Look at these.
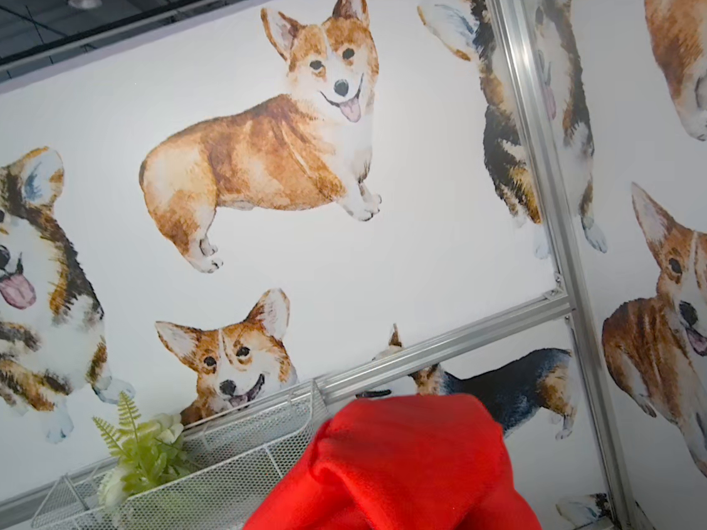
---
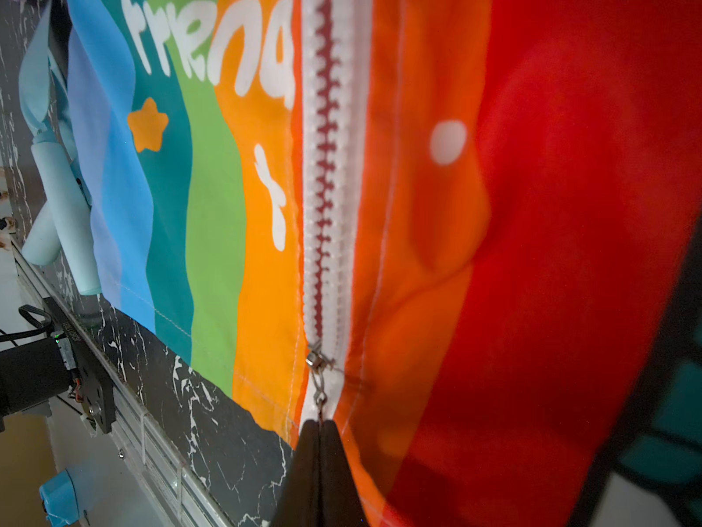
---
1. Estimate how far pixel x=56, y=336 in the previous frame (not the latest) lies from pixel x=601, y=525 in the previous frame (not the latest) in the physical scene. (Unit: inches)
Straight-line distance, pixel x=601, y=525 in the previous frame (not the latest) to pixel x=56, y=336 in the previous frame (not the latest): 37.1 inches.
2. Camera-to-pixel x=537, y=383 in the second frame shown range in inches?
The distance between the lens and pixel x=537, y=383 in the second frame shown is 2.9 inches.
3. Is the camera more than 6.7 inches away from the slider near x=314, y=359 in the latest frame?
No.
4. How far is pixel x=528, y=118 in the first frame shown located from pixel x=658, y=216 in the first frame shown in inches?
The segment joining pixel x=528, y=118 in the first frame shown and pixel x=658, y=216 in the first frame shown has a length of 9.2 inches.
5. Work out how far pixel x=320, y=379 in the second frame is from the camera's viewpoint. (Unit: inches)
The depth of pixel x=320, y=379 in the second frame is 3.7 inches.
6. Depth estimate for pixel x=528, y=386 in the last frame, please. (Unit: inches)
Pixel x=528, y=386 in the last frame appears at a camera distance of 2.9 inches.
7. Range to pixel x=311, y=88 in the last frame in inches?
The distance from the camera to pixel x=311, y=88 in the last frame is 2.7 inches.
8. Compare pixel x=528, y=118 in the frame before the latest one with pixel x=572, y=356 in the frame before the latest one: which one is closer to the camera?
In the comparison between pixel x=528, y=118 in the frame before the latest one and pixel x=572, y=356 in the frame before the latest one, the closer to the camera is pixel x=528, y=118 in the frame before the latest one.
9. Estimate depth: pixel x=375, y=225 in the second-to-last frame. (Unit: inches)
Pixel x=375, y=225 in the second-to-last frame appears at a camera distance of 24.5 inches.
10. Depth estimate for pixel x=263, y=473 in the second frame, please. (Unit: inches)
Pixel x=263, y=473 in the second frame appears at a camera distance of 5.9 inches.
